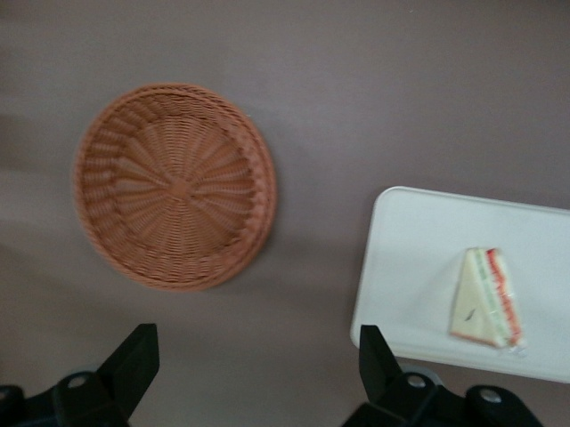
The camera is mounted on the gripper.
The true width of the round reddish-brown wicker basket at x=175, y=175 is 0.287 m.
